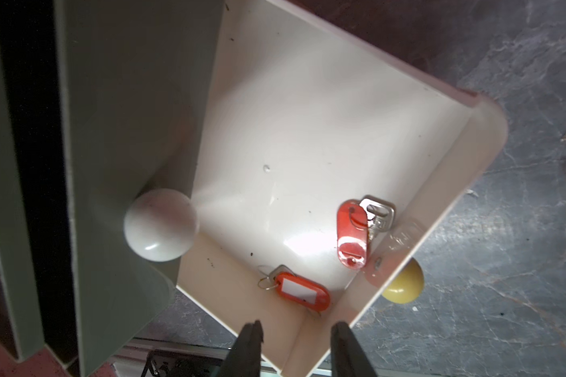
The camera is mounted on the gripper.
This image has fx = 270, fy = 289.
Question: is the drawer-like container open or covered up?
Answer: it's open, so you can see right inside.

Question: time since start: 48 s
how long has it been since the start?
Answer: 48 seconds

Question: In the direction the gripper is pointing, how far off is the yellow knob near x=403, y=283? (Unit: inches) Tell me briefly.
Answer: 2.7 inches from the fingertips.

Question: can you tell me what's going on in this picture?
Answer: a pale drawer or tray is seen from above with two red key tags lying inside it. there's a round white knob on the grey panel to the left and a round yellow one by the tray's edge on the right. the dark tips of a gripper poke in at the bottom, over a dark marbled surface.

Question: Is the yellow knob near x=403, y=283 leftward or rightward of the gripper? Tell me briefly.
Answer: That's right.

